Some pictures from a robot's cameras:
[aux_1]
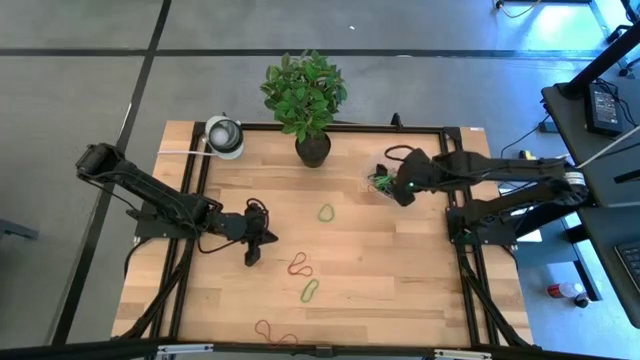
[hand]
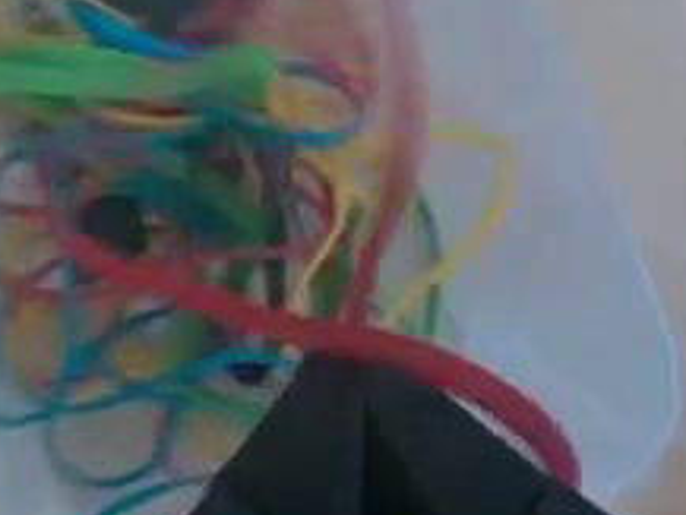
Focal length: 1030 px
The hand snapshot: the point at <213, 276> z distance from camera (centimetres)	25.1
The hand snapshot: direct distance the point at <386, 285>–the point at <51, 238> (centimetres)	9.1
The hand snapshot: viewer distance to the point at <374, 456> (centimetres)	8.4
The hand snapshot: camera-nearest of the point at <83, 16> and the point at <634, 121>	point at <83, 16>
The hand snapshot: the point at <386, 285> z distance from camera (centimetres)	28.5
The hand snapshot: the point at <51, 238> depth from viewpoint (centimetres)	25.5
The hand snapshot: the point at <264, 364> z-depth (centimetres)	26.5
